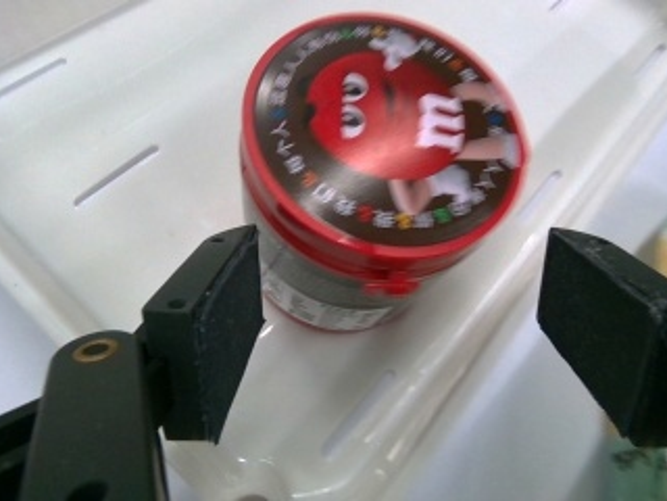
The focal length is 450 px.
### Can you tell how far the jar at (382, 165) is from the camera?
It's roughly 9.4 cm from the lens.

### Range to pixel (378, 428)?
14.8 cm from the camera.

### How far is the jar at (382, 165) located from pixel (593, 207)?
Around 14.2 cm, point to point.

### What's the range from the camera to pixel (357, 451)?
Somewhere near 14.5 cm.

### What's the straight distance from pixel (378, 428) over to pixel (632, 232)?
Roughly 14.0 cm.

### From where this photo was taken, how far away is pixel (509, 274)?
Looks like 17.4 cm.

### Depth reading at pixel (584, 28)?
The camera is 23.0 cm from pixel (584, 28).

